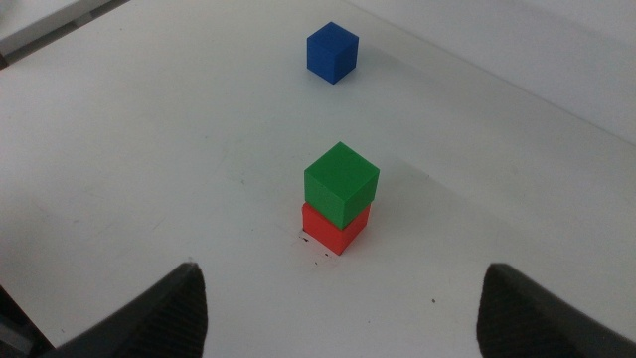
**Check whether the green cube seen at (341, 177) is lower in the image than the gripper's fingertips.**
No.

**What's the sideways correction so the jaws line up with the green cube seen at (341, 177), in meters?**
Estimate: 0.015m right.

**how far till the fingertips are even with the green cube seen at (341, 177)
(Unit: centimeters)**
27.4cm forward.

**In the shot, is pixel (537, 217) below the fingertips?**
No.

